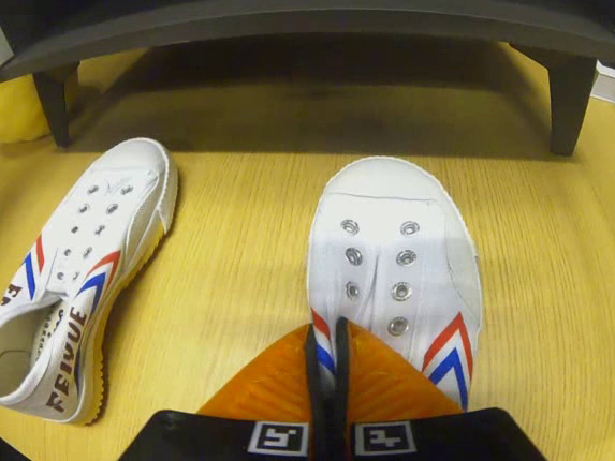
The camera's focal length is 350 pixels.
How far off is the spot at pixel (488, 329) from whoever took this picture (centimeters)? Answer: 15.8 cm
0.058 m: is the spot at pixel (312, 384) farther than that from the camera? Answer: yes
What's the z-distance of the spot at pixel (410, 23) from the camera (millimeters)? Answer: 127 mm
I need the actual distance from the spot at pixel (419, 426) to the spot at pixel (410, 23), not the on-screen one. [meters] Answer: 0.175 m
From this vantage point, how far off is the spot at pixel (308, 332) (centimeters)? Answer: 13.5 cm
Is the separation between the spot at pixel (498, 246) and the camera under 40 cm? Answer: yes
